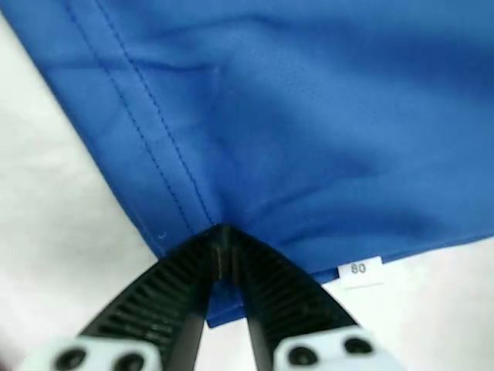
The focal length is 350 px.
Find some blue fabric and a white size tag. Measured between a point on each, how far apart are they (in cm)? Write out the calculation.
Blue fabric: at (325, 127), depth ≈ 11.7 cm
White size tag: at (360, 273), depth ≈ 13.2 cm
Difference in the image plane ≈ 5.5 cm
Depth difference = 13.2 - 11.7 = 1.5 cm
Total distance = sqrt(difference in the image plane^2 + depth difference^2) = sqrt(5.5^2 + 1.5^2) = 5.7 cm
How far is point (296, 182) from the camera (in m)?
0.124
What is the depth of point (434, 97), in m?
0.118
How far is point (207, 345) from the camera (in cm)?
14.3
